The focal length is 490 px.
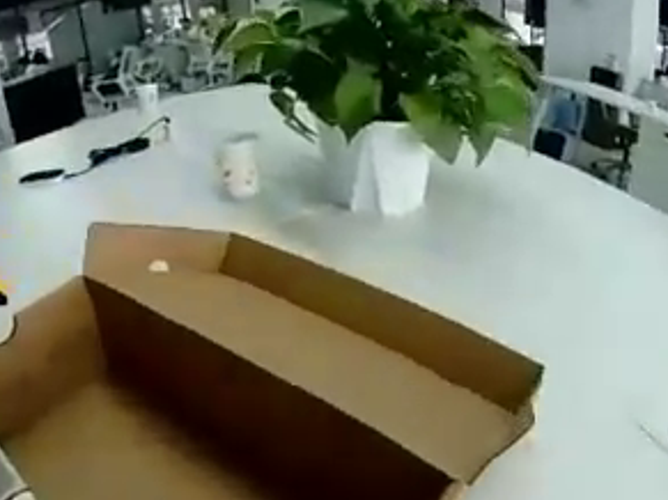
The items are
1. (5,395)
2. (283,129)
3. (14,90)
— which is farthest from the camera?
(14,90)

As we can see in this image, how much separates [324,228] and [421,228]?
119 mm

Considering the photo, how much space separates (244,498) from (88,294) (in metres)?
0.19

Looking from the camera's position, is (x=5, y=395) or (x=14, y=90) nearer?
(x=5, y=395)

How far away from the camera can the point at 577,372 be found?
373 millimetres

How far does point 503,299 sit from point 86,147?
1.00 m

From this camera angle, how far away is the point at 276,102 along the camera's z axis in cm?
69.9

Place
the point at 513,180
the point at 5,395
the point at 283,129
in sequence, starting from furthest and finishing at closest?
1. the point at 283,129
2. the point at 513,180
3. the point at 5,395

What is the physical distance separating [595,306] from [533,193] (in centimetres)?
32.7

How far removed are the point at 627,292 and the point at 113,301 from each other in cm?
53.9

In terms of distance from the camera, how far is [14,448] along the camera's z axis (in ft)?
0.89

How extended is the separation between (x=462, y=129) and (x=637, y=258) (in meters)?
0.30

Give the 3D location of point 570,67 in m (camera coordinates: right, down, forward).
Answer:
(2.590, -2.141, 4.612)

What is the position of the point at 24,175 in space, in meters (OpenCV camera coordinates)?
(-0.660, -0.210, 0.915)

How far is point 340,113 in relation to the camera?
46.0cm

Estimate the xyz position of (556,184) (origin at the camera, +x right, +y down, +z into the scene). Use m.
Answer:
(0.405, -0.141, 0.821)

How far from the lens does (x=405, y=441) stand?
20.1 centimetres

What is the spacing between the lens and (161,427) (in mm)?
299

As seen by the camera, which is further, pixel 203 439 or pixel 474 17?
pixel 474 17

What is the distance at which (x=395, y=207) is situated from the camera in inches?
24.66

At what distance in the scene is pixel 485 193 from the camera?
728 millimetres

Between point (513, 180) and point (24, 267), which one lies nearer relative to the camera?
point (24, 267)

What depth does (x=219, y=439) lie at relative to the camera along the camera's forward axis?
287 millimetres
